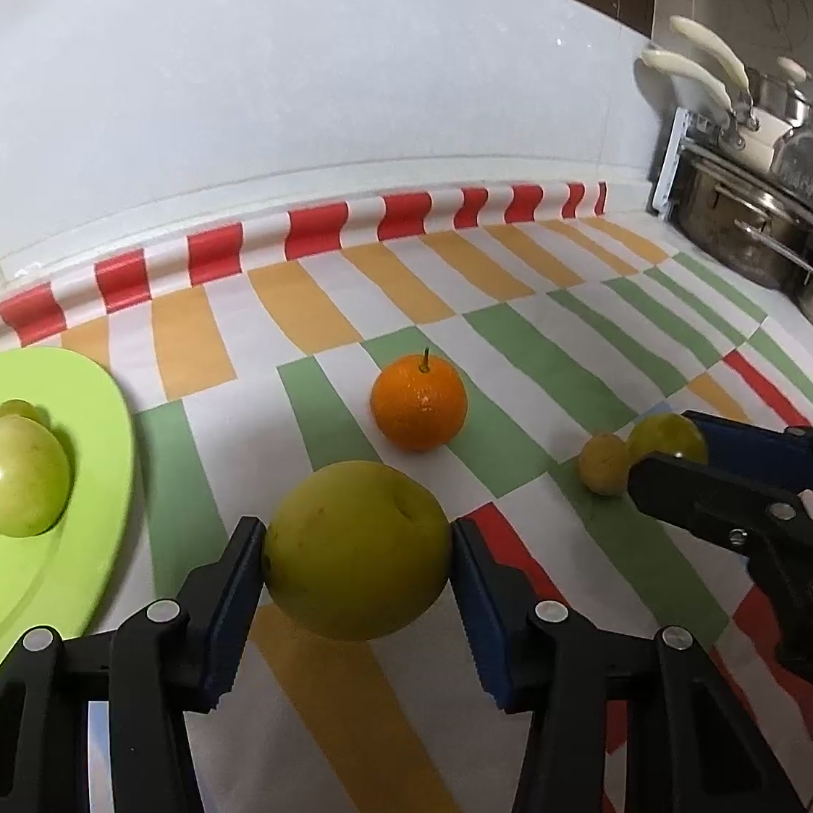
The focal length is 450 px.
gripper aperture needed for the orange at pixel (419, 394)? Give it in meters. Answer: 0.039 m
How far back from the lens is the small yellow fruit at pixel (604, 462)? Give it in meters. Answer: 0.159 m
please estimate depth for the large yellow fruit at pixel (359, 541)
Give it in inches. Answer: 3.8 in
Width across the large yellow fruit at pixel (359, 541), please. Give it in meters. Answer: 0.045 m
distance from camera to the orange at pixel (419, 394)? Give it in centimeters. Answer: 17.3 cm
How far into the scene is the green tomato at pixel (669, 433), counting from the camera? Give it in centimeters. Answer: 10.7 cm
